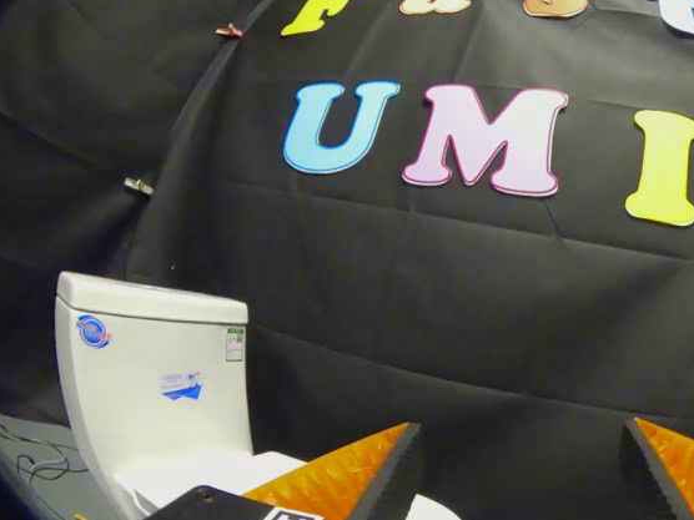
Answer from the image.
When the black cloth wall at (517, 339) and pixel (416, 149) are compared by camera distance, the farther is pixel (416, 149).
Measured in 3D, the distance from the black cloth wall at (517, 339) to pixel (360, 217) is 50 cm.
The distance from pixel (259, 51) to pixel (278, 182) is 82 cm.
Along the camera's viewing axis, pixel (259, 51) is 151 cm out.
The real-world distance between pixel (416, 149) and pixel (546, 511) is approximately 101 cm.
